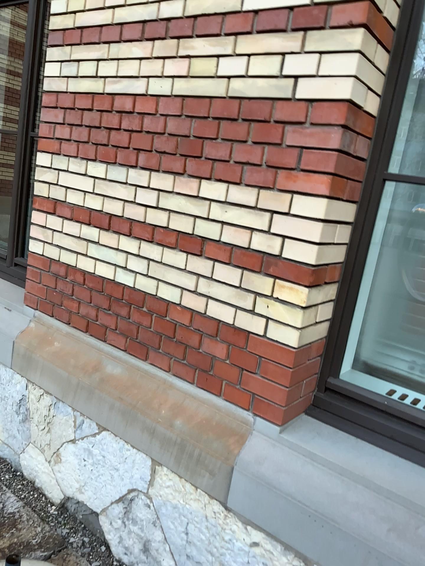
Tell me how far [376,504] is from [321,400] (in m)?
0.43

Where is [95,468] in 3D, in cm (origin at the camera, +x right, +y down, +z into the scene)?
(-51, 84, 206)

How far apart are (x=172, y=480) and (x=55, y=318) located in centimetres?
102

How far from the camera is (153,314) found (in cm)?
193

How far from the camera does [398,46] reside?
1.51 m

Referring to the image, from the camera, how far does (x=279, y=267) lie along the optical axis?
156 cm

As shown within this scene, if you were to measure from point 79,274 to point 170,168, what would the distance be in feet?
2.38

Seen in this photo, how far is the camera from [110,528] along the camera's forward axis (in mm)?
2025

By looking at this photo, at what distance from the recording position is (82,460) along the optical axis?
212 cm

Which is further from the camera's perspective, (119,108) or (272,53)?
(119,108)

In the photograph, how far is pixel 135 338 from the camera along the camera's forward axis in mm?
2000

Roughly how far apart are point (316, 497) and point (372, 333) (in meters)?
0.98

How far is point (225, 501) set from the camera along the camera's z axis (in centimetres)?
163

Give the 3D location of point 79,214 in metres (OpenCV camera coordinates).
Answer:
(-0.61, -0.29, 2.18)

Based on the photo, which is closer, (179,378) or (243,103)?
(243,103)

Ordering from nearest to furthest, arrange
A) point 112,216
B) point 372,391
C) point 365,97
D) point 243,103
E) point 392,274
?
point 365,97
point 243,103
point 372,391
point 112,216
point 392,274

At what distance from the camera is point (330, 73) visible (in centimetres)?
143

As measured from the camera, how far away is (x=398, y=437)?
1.58 meters

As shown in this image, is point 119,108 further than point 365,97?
Yes

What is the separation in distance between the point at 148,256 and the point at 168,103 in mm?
603

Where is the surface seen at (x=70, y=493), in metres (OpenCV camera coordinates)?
(-0.66, 1.01, 2.19)

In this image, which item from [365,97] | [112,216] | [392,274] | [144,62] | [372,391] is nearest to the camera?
[365,97]

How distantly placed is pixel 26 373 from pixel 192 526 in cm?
114
